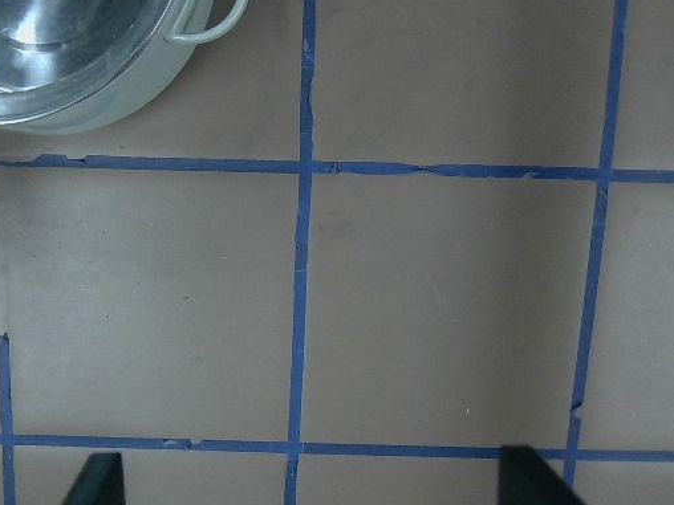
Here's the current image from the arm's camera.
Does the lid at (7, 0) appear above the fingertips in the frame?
Yes
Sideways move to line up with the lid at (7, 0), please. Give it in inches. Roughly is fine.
Left by 7 in
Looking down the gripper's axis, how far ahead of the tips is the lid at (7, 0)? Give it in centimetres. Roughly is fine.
28 cm
